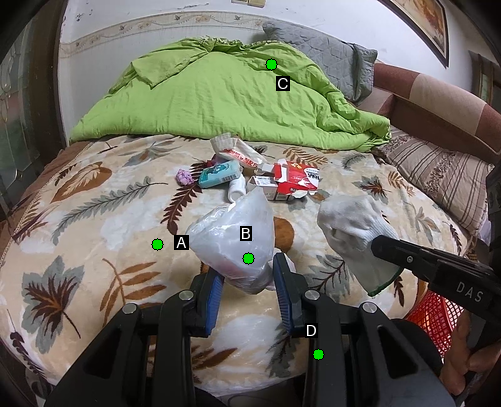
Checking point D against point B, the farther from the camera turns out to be point B.
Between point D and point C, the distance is thirty-six inches.
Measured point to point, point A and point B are seven inches apart.
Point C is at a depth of twenty-six inches.
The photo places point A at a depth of nine inches.
